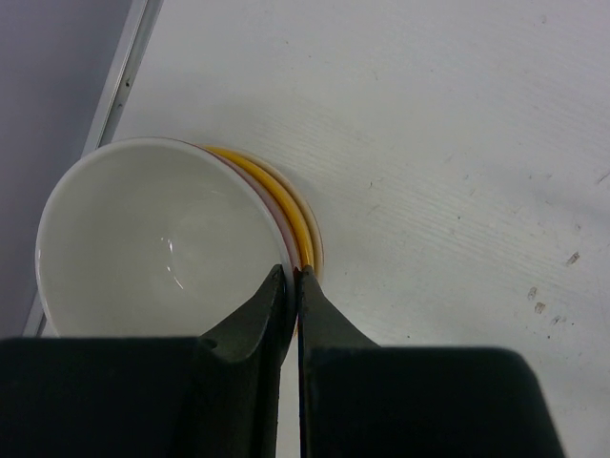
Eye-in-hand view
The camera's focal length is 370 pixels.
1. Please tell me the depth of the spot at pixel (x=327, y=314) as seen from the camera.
3.9 inches
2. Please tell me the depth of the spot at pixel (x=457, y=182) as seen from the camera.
9.2 inches
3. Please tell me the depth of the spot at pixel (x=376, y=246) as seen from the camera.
9.6 inches
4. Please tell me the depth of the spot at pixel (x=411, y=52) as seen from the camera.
8.9 inches
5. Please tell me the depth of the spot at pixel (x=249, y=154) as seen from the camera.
9.4 inches
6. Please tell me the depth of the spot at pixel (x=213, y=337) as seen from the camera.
3.3 inches
